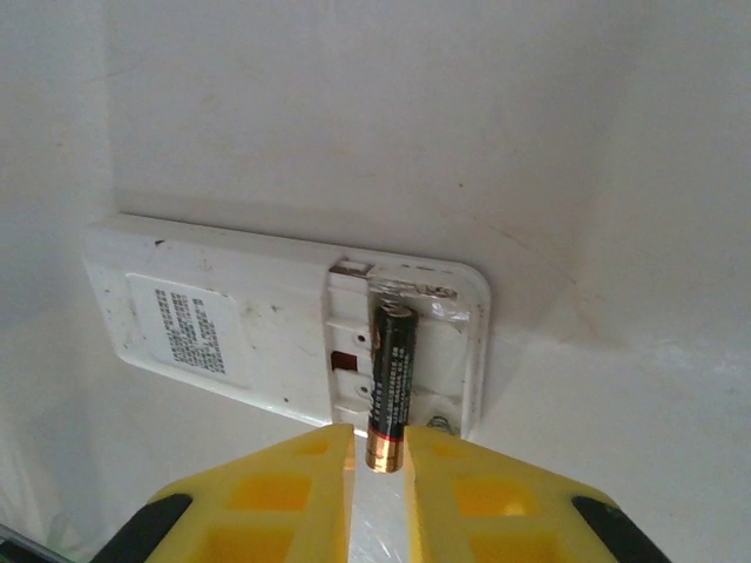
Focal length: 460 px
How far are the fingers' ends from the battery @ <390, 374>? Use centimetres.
2.0 cm

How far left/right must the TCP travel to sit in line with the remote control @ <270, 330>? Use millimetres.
left by 28 mm

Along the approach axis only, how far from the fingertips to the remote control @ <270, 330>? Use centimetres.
3.1 cm

